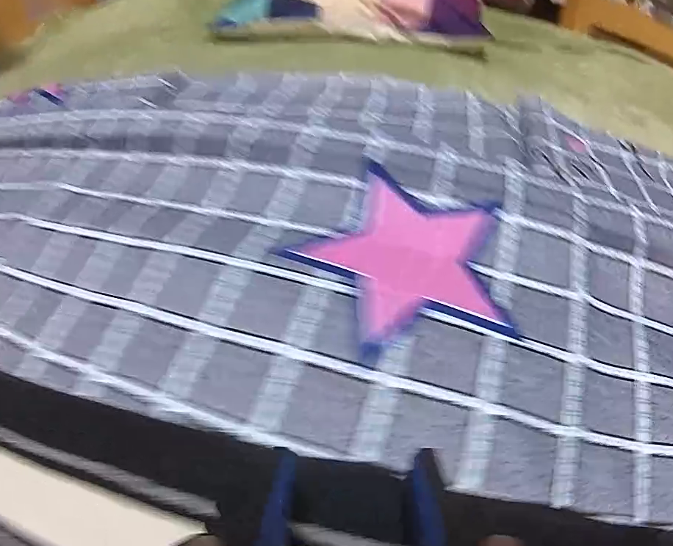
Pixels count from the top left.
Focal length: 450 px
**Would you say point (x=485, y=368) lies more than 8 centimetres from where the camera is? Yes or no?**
yes

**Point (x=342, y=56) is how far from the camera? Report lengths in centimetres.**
48.6 centimetres

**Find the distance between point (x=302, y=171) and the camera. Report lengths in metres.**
0.275 metres

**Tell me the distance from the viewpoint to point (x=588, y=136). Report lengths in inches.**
14.2 inches

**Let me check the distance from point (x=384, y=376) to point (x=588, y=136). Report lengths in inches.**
12.8 inches

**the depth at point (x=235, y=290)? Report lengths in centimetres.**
21.7 centimetres

